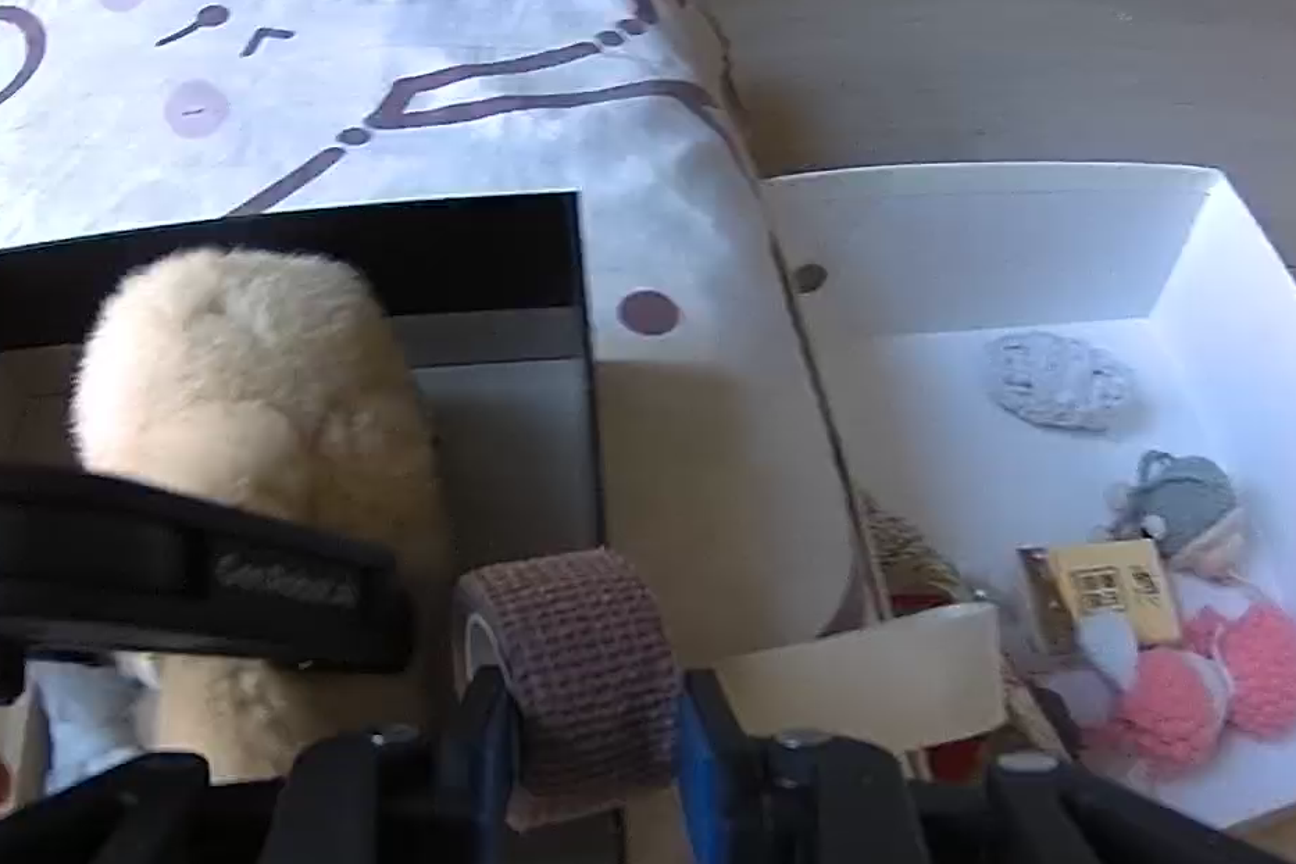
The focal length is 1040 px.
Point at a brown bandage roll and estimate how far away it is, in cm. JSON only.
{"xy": [570, 625], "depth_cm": 13.4}
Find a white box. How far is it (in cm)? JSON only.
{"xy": [1149, 261], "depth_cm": 51.0}
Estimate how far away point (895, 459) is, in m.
0.49
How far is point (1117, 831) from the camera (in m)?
0.07
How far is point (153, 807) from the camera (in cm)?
7.8
